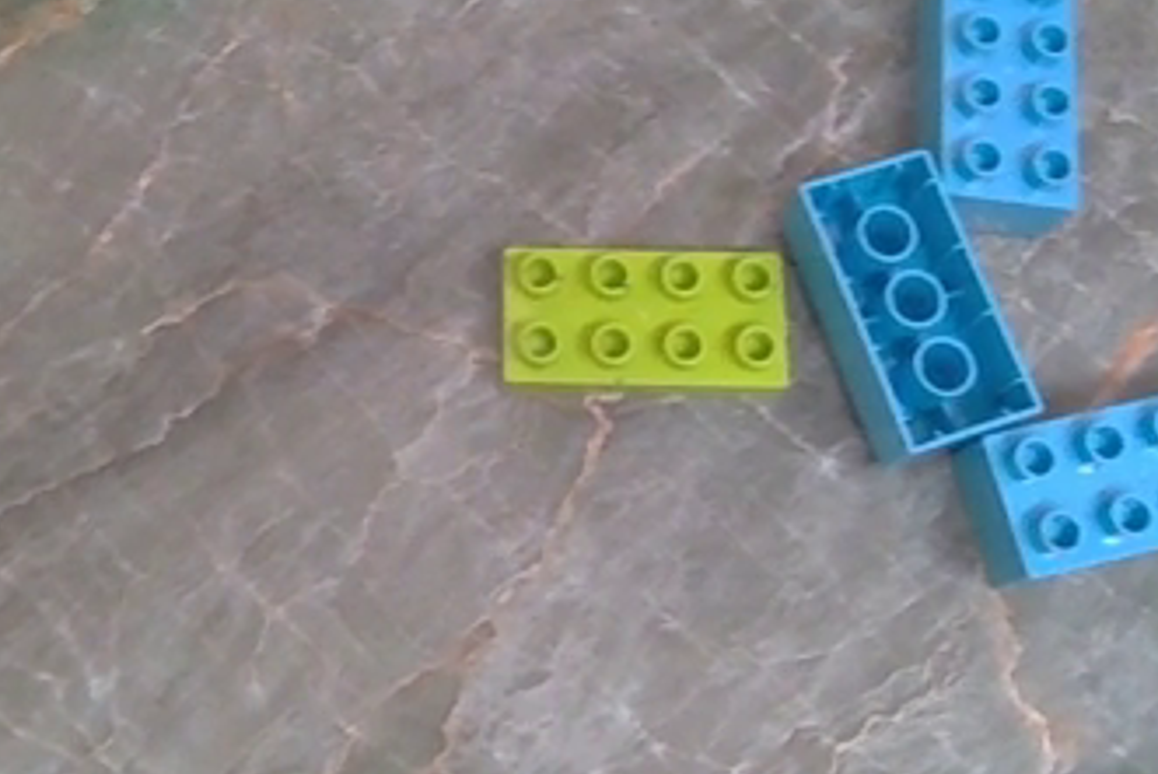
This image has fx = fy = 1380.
End to end, the lime green studded plastic brick at pixel (x=596, y=316) spans about 2.5 in.
A gripper closing on the lime green studded plastic brick at pixel (x=596, y=316) needs an opening of about 1.2 in.
The camera is separated from the small light blue lego at pixel (x=1002, y=54) by 12.7 in.
